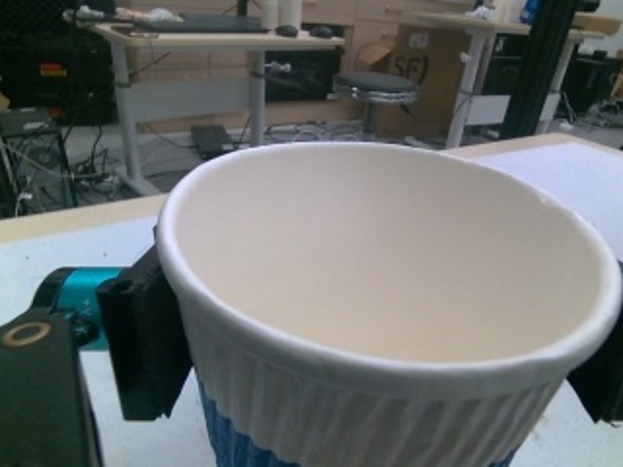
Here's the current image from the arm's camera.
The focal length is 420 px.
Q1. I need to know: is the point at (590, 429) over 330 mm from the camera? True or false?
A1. false

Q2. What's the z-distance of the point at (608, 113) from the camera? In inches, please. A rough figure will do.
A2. 143 in

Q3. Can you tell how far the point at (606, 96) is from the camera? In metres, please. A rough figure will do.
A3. 3.57 m

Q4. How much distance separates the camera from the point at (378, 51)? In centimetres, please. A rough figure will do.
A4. 254 cm

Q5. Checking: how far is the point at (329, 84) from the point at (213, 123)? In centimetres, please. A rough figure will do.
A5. 84 cm

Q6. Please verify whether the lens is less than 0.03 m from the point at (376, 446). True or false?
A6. false

